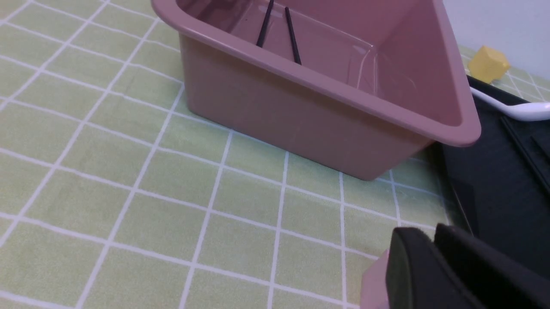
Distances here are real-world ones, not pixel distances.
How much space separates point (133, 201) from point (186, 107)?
0.318 ft

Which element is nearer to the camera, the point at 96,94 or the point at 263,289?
the point at 263,289

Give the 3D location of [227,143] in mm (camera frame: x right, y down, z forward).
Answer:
(-37, -12, 291)

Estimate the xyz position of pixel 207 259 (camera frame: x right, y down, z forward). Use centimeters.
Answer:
(-4.0, 5.8, 22.4)

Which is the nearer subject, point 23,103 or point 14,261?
point 14,261

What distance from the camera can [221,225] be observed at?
24.3 cm

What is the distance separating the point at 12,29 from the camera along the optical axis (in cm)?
29.6

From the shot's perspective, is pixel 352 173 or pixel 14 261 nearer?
pixel 14 261

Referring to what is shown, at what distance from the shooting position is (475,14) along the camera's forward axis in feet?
1.857

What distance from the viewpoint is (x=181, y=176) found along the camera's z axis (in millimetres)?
257

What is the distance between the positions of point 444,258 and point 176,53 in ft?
0.990

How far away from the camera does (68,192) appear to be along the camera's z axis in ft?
0.734

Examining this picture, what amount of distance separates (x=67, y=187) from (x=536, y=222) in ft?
1.238

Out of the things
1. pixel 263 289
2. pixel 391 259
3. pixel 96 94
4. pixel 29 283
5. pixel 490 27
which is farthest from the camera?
pixel 490 27

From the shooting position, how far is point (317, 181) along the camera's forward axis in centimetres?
29.7

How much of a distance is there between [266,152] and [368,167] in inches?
3.11

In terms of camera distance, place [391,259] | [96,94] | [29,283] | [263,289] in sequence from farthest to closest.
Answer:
[96,94] → [263,289] → [29,283] → [391,259]

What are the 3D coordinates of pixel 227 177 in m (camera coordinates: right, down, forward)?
(-0.034, 0.013, 0.270)

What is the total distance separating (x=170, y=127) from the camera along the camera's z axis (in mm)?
283

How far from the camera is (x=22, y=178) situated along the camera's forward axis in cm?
22.0

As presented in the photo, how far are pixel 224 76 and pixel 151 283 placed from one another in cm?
13.2

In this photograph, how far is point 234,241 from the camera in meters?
0.239

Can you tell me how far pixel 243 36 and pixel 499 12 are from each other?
0.399 m
